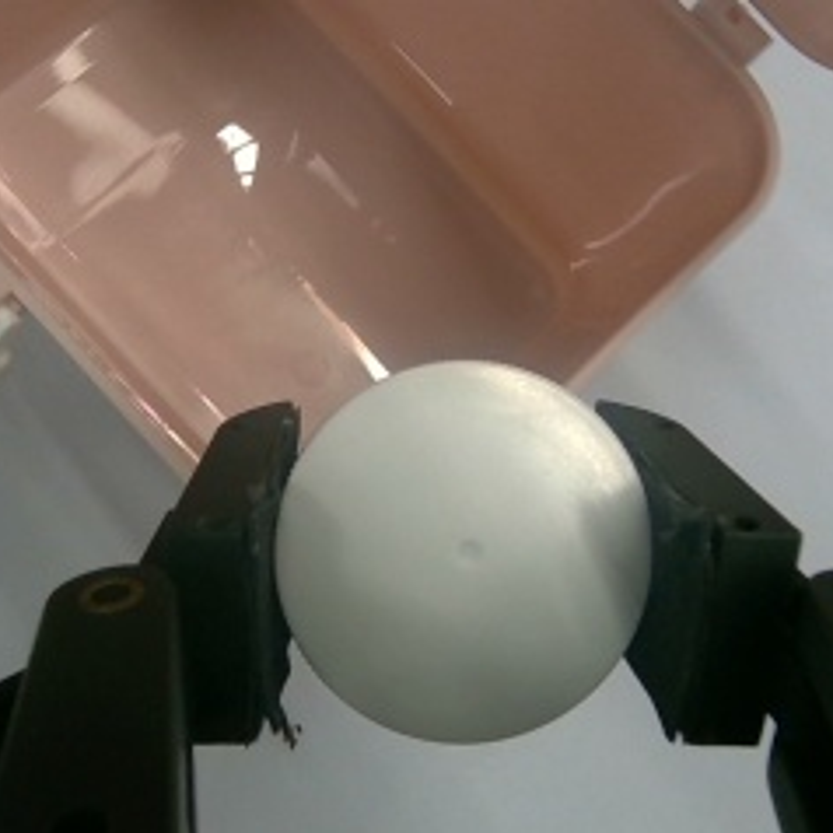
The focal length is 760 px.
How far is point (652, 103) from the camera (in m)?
0.207
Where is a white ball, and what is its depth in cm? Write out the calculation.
Location: (467, 516)
Opposite edges: (463, 365), (463, 740)
Apparent size = 740 - 365 = 375 px
Actual size ~ 4.1 cm
Depth = focal length * actual size / apparent size = 760 * 4.1 / 375 = 8.3 cm
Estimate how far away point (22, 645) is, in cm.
26.3
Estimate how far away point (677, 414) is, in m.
0.302
